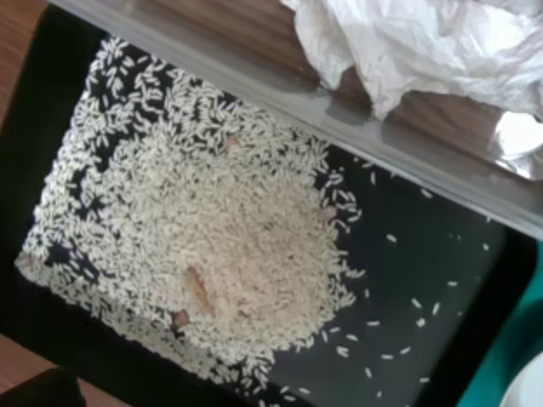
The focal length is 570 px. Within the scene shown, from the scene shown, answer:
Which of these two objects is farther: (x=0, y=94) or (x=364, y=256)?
(x=0, y=94)

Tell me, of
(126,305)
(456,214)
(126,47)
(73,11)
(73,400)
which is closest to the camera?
(73,400)

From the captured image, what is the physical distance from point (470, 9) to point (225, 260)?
7.44 inches

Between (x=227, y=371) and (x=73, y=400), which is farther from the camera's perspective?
(x=227, y=371)

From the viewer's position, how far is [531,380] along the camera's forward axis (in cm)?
28.7

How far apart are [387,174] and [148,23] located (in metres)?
0.143

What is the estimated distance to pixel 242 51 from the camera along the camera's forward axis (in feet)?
1.024

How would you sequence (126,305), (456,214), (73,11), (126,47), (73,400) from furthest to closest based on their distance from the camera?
(126,305)
(126,47)
(456,214)
(73,11)
(73,400)

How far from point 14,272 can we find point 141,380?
103 mm

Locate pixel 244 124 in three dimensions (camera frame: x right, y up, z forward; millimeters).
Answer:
(-13, 44, 317)

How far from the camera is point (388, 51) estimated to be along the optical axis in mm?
248

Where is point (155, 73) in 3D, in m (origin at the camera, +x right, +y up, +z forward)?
(-0.063, 0.072, 0.327)

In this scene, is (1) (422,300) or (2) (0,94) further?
(2) (0,94)

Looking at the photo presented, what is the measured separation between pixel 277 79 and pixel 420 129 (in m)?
0.078

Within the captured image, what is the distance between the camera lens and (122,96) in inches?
13.18

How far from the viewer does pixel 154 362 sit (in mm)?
354

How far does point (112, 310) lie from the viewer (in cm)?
35.9

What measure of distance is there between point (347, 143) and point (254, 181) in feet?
0.371

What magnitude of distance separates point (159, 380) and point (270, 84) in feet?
0.625

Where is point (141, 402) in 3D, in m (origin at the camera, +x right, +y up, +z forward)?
(-0.071, -0.112, 0.333)

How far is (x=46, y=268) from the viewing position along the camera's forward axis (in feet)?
1.207

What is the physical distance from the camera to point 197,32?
31.6 cm

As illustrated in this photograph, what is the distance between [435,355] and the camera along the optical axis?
307 mm
